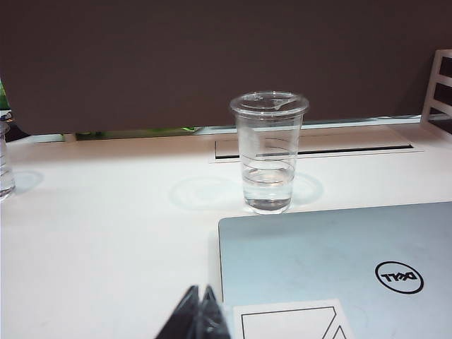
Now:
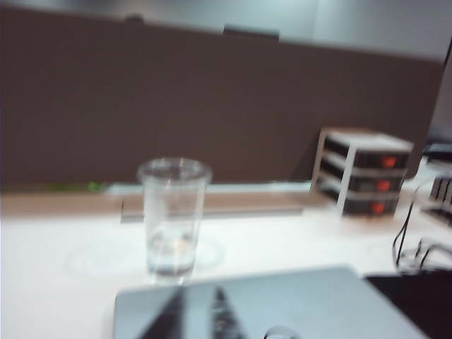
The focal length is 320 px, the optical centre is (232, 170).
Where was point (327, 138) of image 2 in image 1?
[444, 60]
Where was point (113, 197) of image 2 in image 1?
[207, 138]
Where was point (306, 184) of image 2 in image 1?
[415, 118]
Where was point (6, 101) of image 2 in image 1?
[107, 50]
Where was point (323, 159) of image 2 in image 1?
[439, 86]
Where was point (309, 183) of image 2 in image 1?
[419, 117]
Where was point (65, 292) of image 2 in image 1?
[173, 220]
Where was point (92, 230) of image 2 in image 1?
[191, 168]
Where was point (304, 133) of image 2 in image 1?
[416, 54]
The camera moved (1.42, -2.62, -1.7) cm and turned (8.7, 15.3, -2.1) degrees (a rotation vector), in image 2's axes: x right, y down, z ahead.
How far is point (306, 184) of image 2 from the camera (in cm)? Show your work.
Match in image 1: (415, 118)
Lens distortion: small
Without the rotation = (415, 118) rotated by (-8.7, -15.3, 2.1) degrees = (314, 175)
Parallax in y = 175 - 184 = -9 px, too small to triangulate
Estimated depth ~ 86.7 cm
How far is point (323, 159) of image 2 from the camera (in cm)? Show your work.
Match in image 1: (439, 86)
Lens distortion: small
Without the rotation = (439, 86) rotated by (-8.7, -15.3, 2.1) degrees = (332, 148)
Parallax in y = 148 - 159 = -11 px
Pixels from centre = 148 - 170 = -22 px
Depth = (focal length * move down - pixels from centre * move ahead) / parallax = (320 * (-2.62) - (-22) * (-1.7)) / (-11) = (-838.4 - 37.4) / (-11) = -875.8 / (-11) = 79.6 cm
